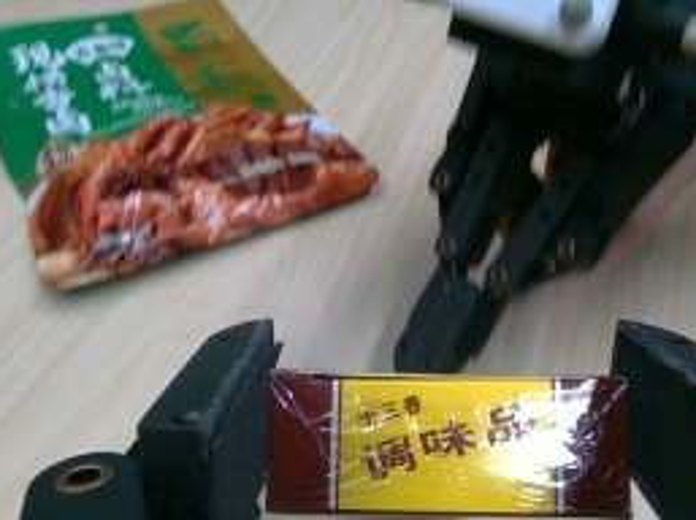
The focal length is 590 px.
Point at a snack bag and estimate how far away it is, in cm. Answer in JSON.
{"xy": [171, 153], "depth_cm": 29.5}
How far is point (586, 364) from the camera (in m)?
0.239
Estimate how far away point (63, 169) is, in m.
0.284
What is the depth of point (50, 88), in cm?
32.9
